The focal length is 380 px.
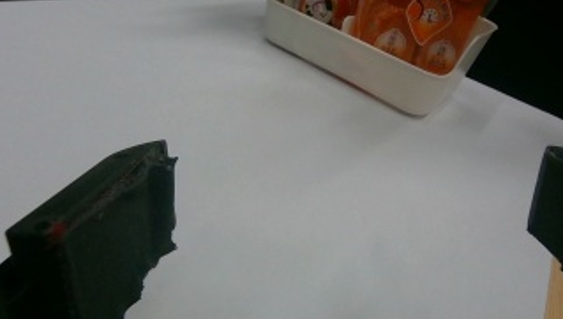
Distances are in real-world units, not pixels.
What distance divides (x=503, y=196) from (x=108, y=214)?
31.5cm

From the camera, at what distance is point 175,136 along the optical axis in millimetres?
266

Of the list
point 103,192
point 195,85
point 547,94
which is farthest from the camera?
point 547,94

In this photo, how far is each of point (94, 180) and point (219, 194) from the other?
160mm

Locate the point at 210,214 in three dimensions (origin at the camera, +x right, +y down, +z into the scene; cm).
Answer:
(-3.9, 3.0, 21.8)

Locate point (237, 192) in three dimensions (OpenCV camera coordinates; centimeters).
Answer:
(-2.6, 2.0, 23.5)

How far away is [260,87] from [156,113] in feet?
0.35

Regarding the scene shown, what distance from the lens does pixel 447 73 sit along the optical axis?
1.121 ft

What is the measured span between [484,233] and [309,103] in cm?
18.1

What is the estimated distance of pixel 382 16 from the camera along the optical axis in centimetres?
35.3

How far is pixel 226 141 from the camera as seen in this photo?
27.4cm

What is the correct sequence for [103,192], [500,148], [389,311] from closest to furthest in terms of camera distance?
[103,192], [389,311], [500,148]

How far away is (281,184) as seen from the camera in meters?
0.25

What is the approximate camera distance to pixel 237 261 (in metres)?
0.20

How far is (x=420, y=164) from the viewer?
1.011ft

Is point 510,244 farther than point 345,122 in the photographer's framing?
No

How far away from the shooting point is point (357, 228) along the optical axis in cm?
23.3

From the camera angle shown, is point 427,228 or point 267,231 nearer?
point 267,231

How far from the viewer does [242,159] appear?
0.26 metres

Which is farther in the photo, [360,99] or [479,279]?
[360,99]

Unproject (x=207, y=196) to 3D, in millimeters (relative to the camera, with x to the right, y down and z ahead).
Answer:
(-43, 21, 228)

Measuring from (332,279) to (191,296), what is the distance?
0.231 ft

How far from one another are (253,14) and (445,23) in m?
0.28
